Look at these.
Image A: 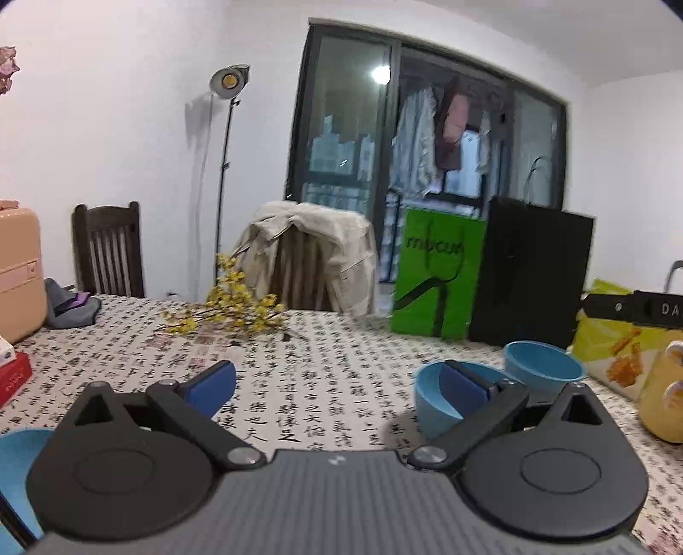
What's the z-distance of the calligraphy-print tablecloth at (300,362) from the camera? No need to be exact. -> 21 in from the camera.
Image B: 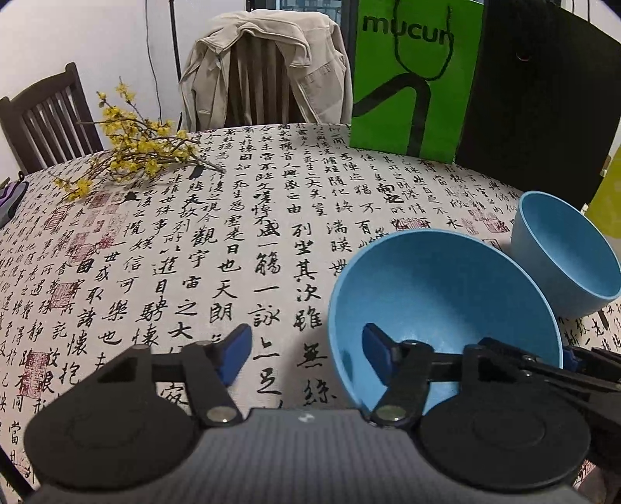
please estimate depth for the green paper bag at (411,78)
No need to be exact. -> Roughly 13 in.
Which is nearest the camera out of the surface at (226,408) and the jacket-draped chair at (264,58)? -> I'd say the surface at (226,408).
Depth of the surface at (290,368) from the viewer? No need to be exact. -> 8 in from the camera.
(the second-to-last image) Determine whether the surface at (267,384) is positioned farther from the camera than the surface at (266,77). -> No
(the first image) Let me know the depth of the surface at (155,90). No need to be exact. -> That's 42 in.
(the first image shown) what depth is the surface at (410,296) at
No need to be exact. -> That's 27 in.
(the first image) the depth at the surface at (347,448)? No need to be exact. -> I'd estimate 13 in.
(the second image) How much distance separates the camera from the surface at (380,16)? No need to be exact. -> It's roughly 11 in from the lens.
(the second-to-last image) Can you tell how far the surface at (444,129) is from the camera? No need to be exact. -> Roughly 101 in.
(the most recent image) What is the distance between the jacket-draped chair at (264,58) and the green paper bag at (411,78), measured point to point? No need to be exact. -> Roughly 32 in in a straight line.
